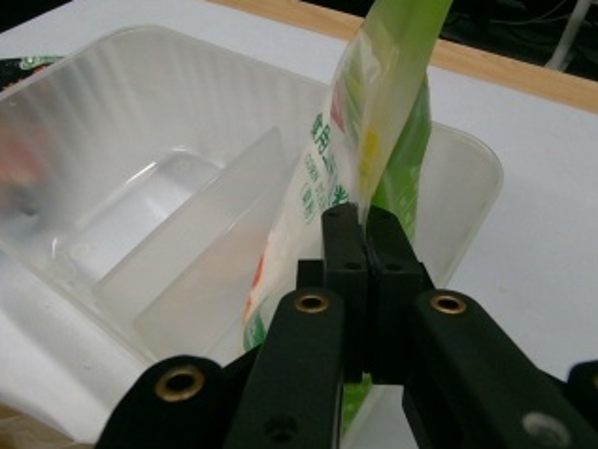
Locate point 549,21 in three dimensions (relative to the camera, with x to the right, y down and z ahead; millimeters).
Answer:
(1006, -814, 1580)

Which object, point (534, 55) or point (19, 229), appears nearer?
point (19, 229)

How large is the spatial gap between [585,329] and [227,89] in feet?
0.77

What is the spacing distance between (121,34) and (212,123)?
7.1 cm

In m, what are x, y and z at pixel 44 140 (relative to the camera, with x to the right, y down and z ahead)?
(-0.144, -0.048, 0.239)

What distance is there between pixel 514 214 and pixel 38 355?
28.7cm

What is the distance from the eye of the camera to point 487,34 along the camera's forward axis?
161.4 centimetres

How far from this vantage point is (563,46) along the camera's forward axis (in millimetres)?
1326

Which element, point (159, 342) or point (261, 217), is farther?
point (261, 217)

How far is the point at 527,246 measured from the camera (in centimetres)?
23.8

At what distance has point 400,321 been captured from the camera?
0.08 metres

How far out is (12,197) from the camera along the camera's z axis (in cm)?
23.6

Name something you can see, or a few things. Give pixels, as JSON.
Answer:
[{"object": "pouch", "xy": [365, 140]}]

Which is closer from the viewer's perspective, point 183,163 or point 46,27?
point 183,163

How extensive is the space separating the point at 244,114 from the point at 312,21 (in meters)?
0.28

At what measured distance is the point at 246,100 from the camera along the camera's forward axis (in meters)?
0.24

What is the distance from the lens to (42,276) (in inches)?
7.47

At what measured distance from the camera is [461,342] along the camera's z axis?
6.2cm
